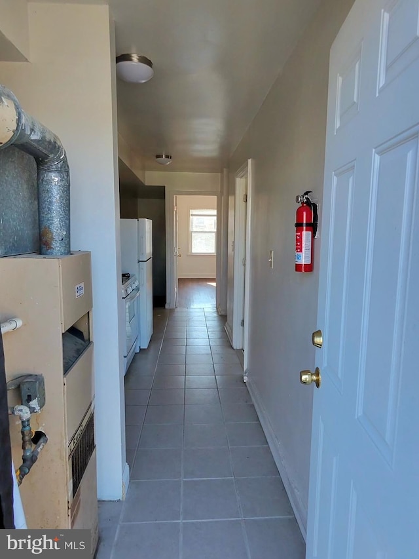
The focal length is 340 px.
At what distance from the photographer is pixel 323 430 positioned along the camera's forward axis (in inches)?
43.4

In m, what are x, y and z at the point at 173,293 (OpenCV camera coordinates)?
(-0.67, 0.27, 6.40)

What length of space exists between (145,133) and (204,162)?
5.45 feet

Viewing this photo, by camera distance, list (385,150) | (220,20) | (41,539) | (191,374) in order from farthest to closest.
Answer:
(191,374), (220,20), (41,539), (385,150)

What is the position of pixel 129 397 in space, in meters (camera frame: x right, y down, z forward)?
(-0.70, 1.03, 2.99)

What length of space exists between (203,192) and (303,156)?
14.3ft

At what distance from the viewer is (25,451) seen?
104 centimetres

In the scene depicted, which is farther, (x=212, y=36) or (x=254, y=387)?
(x=254, y=387)

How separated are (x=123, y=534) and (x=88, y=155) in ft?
5.88

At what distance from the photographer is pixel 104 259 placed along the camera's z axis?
1658mm

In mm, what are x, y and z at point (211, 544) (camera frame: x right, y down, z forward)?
(8, 1217, 1568)

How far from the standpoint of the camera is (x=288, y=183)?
6.46 ft

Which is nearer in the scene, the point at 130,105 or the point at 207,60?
the point at 207,60

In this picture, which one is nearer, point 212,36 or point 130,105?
point 212,36

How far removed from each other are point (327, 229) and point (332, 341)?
0.35 meters

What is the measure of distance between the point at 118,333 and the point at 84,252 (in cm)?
51

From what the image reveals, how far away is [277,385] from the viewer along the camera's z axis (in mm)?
2209

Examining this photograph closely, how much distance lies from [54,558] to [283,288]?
159 centimetres

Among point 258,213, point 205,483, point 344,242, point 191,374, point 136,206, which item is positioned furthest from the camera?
point 136,206

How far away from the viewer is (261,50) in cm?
188

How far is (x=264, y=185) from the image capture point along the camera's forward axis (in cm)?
261

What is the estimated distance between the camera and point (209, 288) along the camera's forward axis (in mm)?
8578

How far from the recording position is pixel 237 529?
5.42ft
